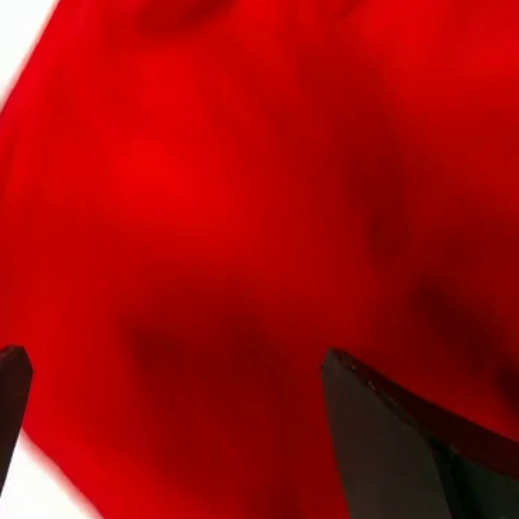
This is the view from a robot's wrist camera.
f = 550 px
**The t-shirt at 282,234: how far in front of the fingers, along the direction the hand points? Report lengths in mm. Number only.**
54

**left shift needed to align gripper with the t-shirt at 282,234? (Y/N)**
N

